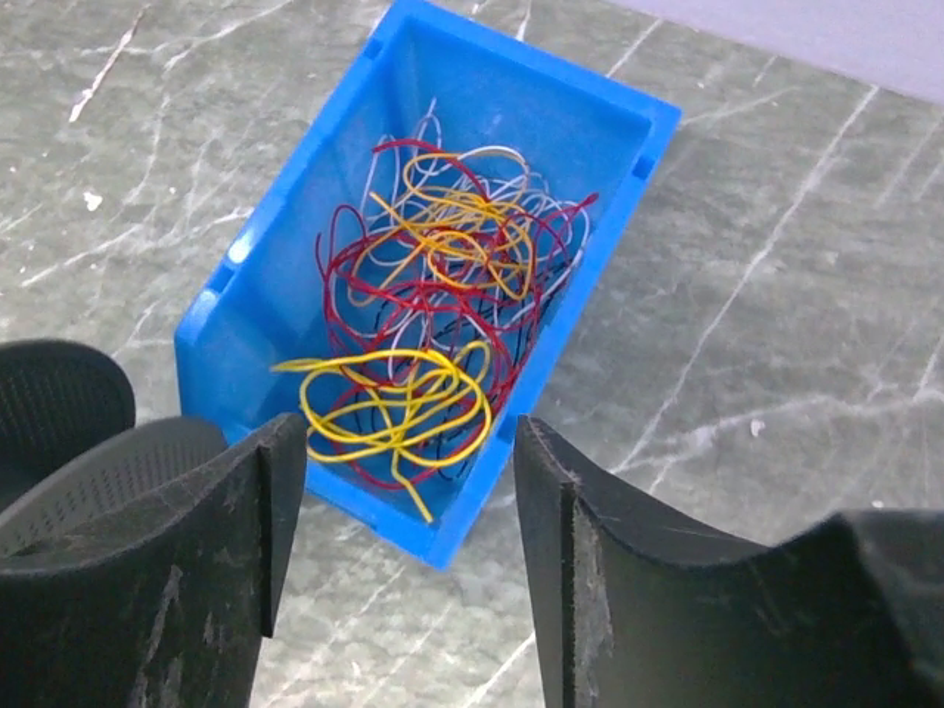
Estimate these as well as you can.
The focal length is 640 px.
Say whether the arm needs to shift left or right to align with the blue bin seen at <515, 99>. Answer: Right, no doubt.
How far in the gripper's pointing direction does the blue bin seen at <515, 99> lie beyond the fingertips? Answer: 0.230 m.
